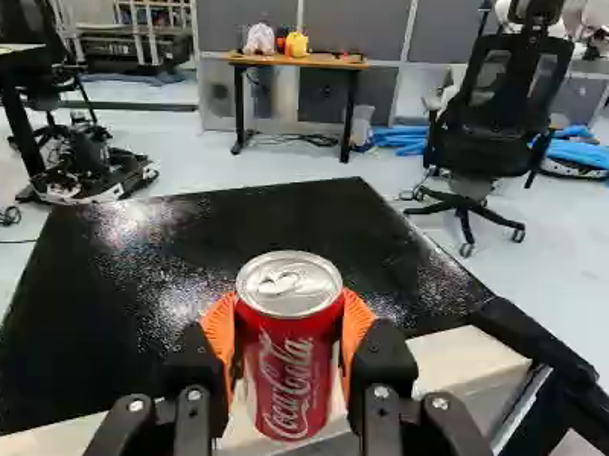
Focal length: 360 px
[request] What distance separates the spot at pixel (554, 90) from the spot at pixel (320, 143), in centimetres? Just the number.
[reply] 183.2
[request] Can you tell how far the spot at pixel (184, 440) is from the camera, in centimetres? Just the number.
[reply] 10.6
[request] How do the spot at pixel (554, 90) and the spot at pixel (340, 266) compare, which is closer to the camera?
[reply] spot at pixel (340, 266)
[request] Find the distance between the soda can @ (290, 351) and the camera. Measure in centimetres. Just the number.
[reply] 17.5
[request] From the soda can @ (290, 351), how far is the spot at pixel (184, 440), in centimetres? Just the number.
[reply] 7.6
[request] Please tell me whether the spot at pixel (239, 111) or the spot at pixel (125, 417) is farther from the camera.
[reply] spot at pixel (239, 111)
